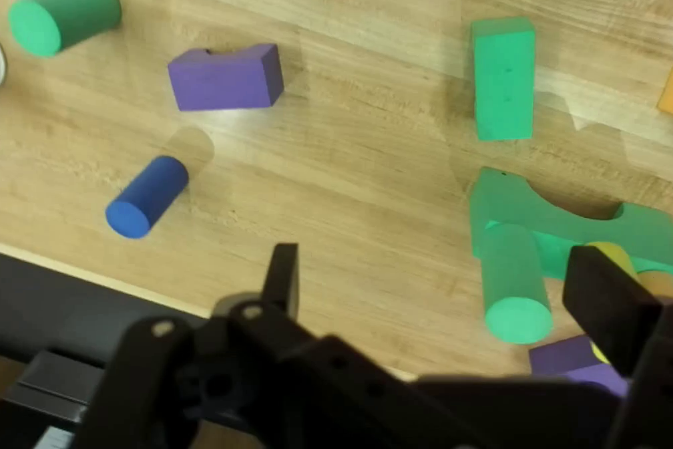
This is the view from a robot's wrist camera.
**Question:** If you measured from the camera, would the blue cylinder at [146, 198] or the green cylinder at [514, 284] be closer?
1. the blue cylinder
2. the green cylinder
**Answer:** 2

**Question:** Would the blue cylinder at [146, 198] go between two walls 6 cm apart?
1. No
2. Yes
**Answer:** 2

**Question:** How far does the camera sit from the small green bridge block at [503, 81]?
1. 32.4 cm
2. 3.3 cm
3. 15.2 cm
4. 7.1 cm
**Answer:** 1

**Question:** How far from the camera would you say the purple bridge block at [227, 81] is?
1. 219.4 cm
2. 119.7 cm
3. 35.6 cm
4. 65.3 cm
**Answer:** 3

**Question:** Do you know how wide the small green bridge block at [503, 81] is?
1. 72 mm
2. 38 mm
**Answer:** 2

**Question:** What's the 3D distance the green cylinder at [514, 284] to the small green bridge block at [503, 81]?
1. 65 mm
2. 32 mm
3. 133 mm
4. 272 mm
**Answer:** 3

